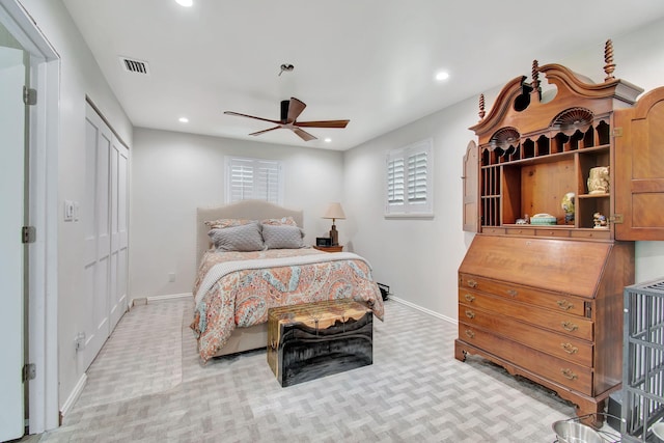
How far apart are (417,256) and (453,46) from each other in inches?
97.7

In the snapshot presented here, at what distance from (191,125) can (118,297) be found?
235 cm

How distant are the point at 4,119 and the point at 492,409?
10.4 ft

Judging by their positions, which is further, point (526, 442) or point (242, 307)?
point (242, 307)

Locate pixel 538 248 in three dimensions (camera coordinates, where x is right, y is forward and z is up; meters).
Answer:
(1.47, 2.21, -0.19)

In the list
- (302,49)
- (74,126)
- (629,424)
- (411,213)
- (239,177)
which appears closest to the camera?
(629,424)

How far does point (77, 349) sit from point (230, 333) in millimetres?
977

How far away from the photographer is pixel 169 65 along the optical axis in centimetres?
262

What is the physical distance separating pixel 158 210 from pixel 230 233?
1277 mm

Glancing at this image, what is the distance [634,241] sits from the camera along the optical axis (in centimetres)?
199

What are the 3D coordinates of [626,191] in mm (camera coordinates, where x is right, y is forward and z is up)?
(1740, 1834, 178)

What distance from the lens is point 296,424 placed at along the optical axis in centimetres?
178

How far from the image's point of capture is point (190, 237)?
463 centimetres

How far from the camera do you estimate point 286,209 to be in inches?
204

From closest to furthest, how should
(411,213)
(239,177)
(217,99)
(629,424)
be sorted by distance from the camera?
(629,424)
(217,99)
(411,213)
(239,177)

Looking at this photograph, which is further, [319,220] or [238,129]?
[319,220]

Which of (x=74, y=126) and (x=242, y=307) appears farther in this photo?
(x=242, y=307)

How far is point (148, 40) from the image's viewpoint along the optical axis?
226 cm

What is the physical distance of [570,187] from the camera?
7.79 feet

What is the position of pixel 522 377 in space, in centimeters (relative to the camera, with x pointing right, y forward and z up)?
(143, 232, -117)

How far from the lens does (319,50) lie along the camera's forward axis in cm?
237

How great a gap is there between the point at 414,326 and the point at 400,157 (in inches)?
88.4

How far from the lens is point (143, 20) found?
202 cm
